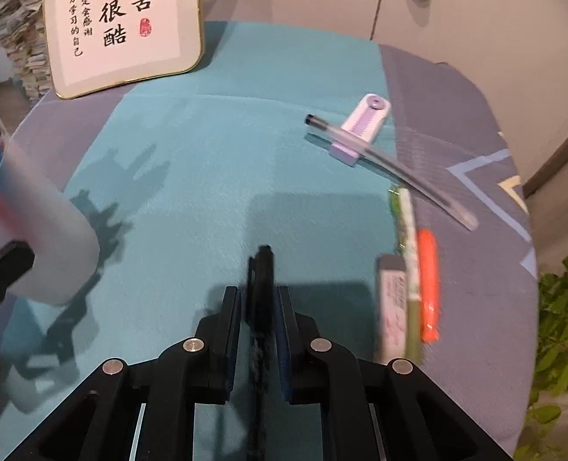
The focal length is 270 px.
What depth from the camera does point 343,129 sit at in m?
0.176

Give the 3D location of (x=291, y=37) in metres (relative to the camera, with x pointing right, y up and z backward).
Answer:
(0.014, 0.233, -0.263)

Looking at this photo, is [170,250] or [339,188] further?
[339,188]

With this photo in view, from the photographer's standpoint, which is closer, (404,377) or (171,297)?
(404,377)

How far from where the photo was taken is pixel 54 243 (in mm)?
100

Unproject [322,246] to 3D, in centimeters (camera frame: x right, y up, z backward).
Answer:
(2.2, -0.9, -15.5)

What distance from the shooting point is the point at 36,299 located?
0.104 m

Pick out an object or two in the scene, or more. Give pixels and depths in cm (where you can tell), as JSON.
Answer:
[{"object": "cup", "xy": [44, 232], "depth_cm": 9.2}, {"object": "purple correction tape", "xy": [365, 124], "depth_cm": 18.0}, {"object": "white eraser", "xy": [391, 310], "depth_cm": 13.0}, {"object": "orange highlighter", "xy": [428, 284], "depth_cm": 13.6}, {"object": "green-white pen", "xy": [409, 241], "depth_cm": 14.7}, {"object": "clear pen", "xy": [404, 172]}]

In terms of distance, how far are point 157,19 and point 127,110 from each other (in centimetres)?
9.9

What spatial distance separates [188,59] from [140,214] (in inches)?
6.54

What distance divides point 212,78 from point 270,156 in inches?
4.57

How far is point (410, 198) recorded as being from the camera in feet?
0.564

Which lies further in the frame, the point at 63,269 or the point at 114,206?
the point at 114,206

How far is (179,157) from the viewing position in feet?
0.576

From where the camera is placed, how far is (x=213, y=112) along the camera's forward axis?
0.196 m

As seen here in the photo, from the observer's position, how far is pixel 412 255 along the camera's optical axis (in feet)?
0.472

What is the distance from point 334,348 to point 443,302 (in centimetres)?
10.7

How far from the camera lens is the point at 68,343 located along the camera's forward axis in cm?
11.4
